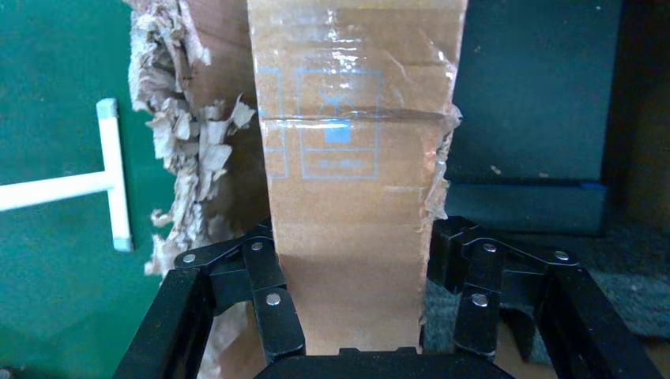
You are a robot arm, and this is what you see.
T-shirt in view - no
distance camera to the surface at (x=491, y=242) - 12 cm
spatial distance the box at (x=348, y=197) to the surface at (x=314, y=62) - 4 cm
